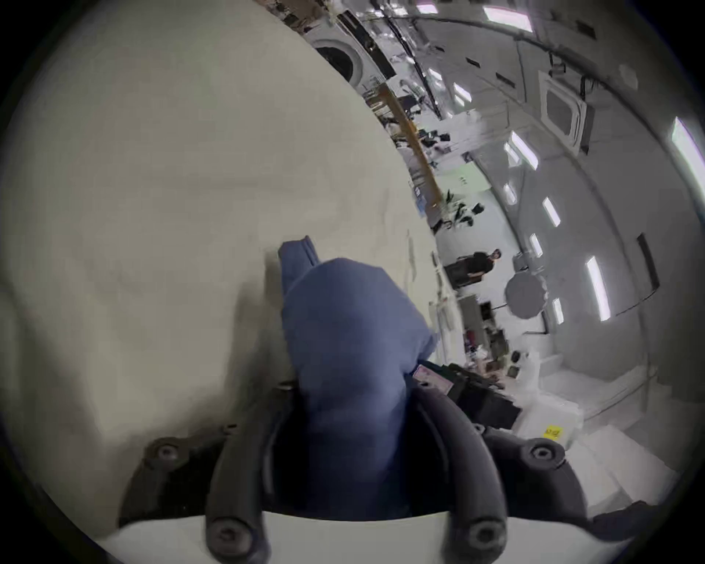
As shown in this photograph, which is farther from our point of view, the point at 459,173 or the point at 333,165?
the point at 459,173

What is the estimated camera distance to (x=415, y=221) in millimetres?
617

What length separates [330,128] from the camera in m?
0.246

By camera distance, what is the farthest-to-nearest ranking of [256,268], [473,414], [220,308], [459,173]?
[459,173]
[473,414]
[256,268]
[220,308]

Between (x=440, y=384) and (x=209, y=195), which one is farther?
(x=440, y=384)

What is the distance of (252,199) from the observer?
0.103 meters

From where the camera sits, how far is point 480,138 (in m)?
4.995

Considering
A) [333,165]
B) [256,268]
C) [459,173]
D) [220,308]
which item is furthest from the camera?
[459,173]

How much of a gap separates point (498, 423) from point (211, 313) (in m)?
0.228

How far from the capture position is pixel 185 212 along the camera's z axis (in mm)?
67

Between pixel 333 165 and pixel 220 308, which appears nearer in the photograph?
pixel 220 308

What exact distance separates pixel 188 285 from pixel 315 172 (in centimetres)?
15.3

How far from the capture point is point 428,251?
65.7cm

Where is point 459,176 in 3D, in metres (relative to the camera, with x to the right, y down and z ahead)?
(2.904, -2.878, 4.744)

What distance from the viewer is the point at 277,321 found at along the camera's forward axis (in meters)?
0.099

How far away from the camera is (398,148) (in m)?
3.807

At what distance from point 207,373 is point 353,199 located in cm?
22.4

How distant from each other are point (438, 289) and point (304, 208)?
21.62 inches

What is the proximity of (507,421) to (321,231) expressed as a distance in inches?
9.22

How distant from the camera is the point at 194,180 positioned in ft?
0.236

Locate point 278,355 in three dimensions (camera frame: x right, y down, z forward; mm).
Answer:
(-36, 36, 94)

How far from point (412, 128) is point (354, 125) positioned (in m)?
1.417

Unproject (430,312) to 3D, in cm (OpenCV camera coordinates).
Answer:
(16.6, 6.3, 42.6)
